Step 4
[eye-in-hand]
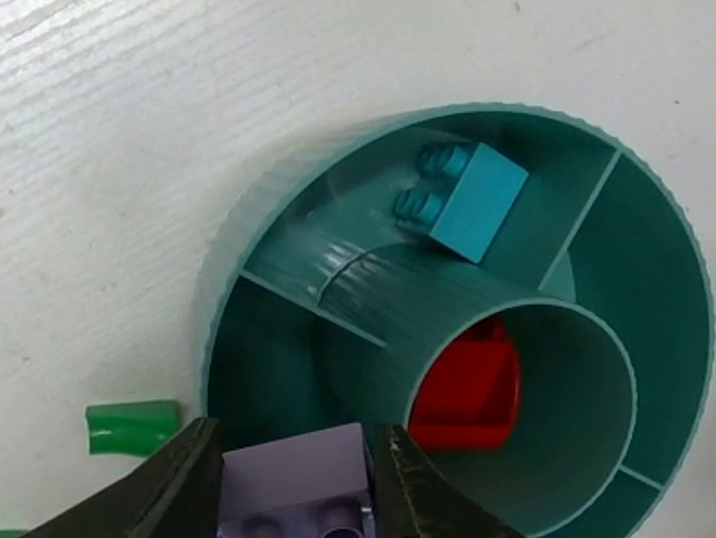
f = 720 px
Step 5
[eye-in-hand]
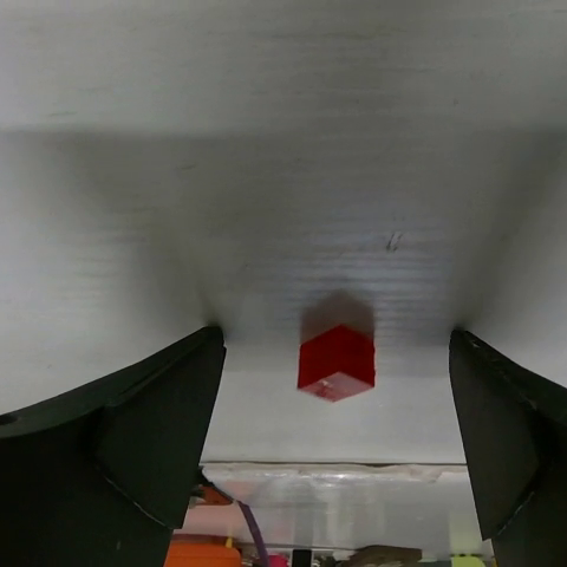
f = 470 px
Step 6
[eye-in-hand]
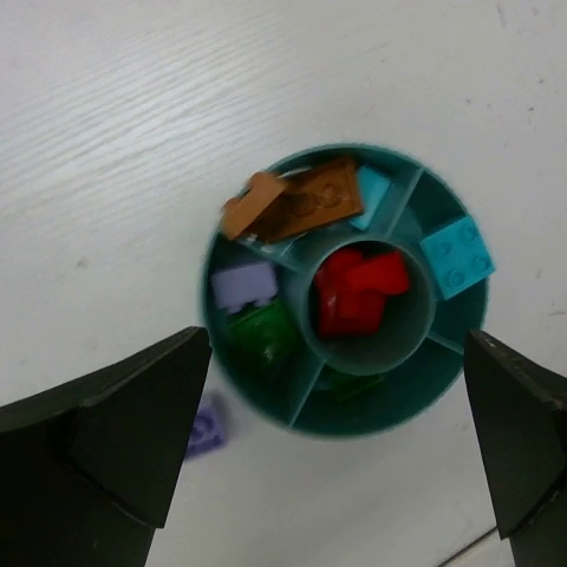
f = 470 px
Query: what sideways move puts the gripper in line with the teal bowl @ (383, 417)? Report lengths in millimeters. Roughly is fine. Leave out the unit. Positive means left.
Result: -23
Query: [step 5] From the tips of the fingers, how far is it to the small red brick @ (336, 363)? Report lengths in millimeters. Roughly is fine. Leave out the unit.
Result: 11
